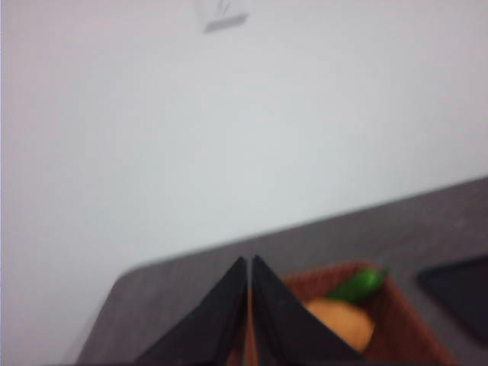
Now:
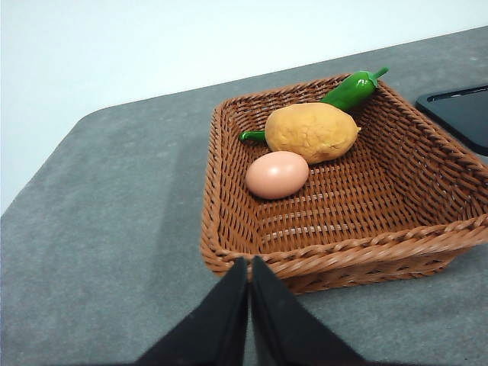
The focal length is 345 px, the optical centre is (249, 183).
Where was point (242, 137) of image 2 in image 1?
hidden
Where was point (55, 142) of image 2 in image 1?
[89, 299]
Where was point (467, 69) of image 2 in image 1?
[458, 237]
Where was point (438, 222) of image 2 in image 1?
out of view
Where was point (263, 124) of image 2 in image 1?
hidden
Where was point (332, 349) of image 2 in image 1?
on the gripper
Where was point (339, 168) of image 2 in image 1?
hidden
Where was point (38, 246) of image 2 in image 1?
out of view
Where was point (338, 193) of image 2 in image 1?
out of view
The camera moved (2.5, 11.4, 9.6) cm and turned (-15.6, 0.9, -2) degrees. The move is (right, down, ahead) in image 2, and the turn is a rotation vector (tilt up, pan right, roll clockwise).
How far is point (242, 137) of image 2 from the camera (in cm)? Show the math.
In image 1: hidden, so can't triangulate
Depth by eye ≈ 40.7 cm
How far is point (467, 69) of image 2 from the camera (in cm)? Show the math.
In image 1: (458, 237)
Lens distortion: small
Without the rotation = (458, 237) rotated by (15.6, -0.9, 2) degrees = (449, 149)
Disparity in y = 149 − 69 = 80 px
Pixels from centre = 149 − 183 = -34 px
Depth = (focal length × move down − pixels from centre × move ahead) ÷ disparity = (345 × 11.4 − (-34) × 9.6) ÷ 80 = (3933 − (-326.4)) ÷ 80 = 4259.4 ÷ 80 = 53.2 cm
